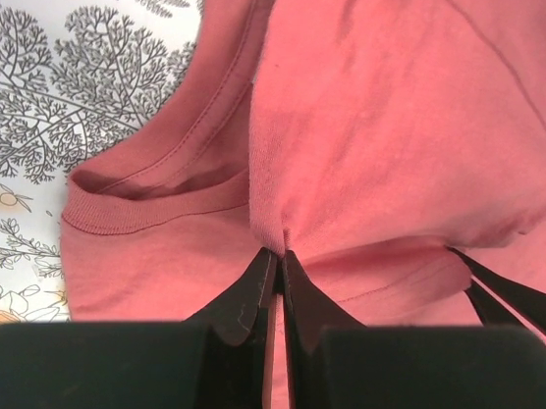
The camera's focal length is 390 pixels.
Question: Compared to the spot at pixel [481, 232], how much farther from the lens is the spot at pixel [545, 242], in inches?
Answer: 1.7 inches.

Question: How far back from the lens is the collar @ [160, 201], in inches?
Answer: 7.4 inches.

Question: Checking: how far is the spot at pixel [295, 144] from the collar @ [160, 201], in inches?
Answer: 2.8 inches.

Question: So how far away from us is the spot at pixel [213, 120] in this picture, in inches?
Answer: 6.7 inches.

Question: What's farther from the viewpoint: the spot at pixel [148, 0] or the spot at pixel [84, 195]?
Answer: The spot at pixel [84, 195].

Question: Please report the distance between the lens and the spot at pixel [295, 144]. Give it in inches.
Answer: 6.8 inches.

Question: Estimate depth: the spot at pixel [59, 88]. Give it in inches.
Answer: 6.0 inches.

